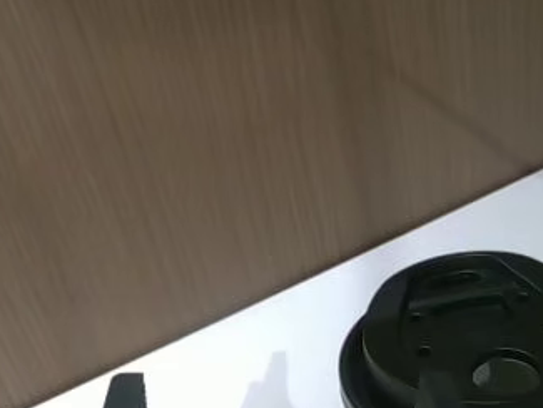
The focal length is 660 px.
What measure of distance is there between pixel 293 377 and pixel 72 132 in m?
0.176

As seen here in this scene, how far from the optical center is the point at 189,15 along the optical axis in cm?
35.2

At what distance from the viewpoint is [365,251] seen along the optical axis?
0.460 m

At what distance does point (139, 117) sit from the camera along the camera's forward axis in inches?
14.04

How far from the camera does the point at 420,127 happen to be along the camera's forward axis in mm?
446

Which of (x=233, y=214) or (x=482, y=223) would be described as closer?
(x=233, y=214)

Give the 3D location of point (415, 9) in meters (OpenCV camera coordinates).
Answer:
(0.088, -0.118, 0.414)

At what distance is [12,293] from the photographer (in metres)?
0.353

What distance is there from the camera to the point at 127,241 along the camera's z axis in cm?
37.5

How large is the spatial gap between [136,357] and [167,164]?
123 millimetres

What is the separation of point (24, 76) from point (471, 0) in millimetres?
278

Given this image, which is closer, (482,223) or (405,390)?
(405,390)

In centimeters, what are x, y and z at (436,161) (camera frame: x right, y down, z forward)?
(11.4, -2.9, 46.2)

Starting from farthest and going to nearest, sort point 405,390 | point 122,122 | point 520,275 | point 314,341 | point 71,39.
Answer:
1. point 314,341
2. point 122,122
3. point 71,39
4. point 520,275
5. point 405,390

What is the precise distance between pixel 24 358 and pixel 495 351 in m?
0.281

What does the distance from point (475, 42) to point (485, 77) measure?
27 millimetres

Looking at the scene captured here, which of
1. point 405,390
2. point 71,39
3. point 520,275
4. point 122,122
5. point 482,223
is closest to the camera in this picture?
point 405,390

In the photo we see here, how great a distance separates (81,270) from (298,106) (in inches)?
6.25

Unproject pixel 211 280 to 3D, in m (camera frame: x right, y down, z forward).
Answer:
(-0.038, 0.048, 0.409)

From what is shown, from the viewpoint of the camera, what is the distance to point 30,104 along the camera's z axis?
1.079ft

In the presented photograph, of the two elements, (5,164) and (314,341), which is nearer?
(5,164)

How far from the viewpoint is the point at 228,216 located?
400mm

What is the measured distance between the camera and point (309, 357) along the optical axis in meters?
0.370
